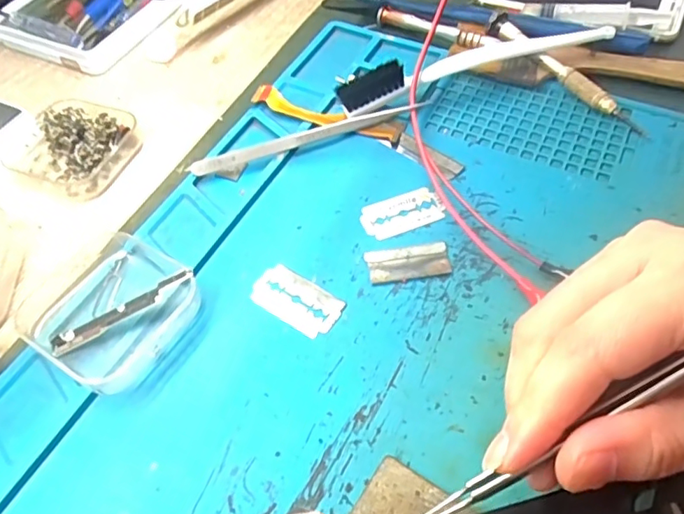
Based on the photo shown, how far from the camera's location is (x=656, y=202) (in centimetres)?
27.2

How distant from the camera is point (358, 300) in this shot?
25.0cm

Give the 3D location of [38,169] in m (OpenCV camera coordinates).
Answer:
(-0.175, -0.050, 0.315)

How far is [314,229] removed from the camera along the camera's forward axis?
0.903 ft

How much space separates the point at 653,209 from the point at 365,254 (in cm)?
14.4

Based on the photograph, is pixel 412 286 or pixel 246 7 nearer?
pixel 412 286

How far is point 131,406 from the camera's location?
0.737ft

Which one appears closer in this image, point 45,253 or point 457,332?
point 457,332

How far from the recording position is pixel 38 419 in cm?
22.2

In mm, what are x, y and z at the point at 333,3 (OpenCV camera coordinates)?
(-6, -181, 391)

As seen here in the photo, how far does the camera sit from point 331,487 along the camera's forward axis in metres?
0.203

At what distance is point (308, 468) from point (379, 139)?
0.593ft

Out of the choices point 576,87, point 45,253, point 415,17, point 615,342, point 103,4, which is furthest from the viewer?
point 103,4

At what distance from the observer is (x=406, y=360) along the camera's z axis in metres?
0.231

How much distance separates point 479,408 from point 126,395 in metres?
0.144

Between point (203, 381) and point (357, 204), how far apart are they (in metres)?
0.116

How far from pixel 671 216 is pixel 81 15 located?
0.406 meters

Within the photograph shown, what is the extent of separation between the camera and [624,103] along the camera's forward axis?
31.2 centimetres

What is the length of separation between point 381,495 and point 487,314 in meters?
0.090

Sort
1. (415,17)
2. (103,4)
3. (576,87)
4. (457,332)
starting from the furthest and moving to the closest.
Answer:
(103,4) > (415,17) > (576,87) > (457,332)

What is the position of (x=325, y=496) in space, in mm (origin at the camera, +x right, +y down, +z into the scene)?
(-6, 88, 201)

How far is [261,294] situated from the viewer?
0.829ft

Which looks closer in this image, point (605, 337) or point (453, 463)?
point (605, 337)
